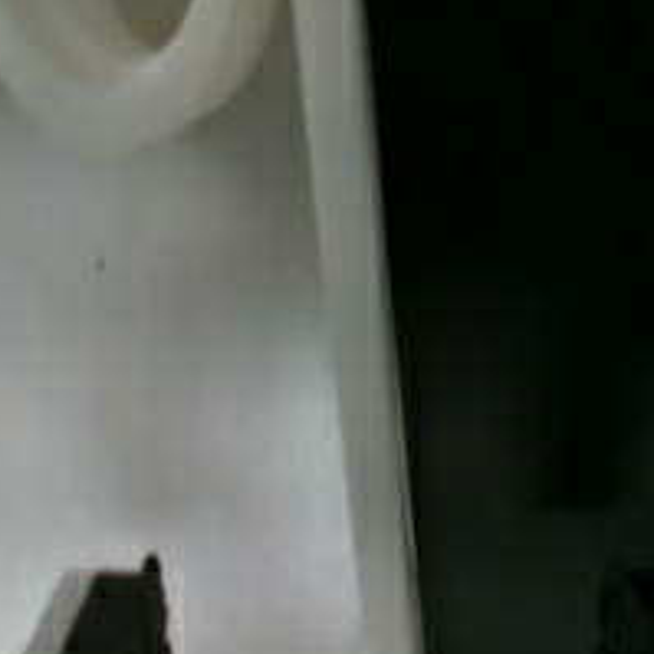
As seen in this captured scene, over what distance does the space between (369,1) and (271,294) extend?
0.032 metres

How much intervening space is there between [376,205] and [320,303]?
1.4 cm

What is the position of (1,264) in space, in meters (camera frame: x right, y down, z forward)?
(-0.059, -0.006, 0.097)

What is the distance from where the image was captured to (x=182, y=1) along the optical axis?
85 millimetres

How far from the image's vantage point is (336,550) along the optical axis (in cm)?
10.0

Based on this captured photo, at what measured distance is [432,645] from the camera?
0.101 m

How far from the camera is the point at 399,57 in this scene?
0.083 meters

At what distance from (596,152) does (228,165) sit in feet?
0.199

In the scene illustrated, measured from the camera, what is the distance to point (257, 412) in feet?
0.318

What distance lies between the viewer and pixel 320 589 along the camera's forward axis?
0.335ft

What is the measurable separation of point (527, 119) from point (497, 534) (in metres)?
0.043

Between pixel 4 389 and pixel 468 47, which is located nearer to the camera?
pixel 468 47

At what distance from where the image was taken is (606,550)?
95 millimetres

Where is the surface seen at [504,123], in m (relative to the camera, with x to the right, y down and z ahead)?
(0.029, -0.019, 0.083)

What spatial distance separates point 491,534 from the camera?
0.096 meters

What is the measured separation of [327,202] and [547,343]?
41 mm

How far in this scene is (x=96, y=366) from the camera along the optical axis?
0.098 m

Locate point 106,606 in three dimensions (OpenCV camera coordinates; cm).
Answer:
(-3.1, 2.2, 7.5)
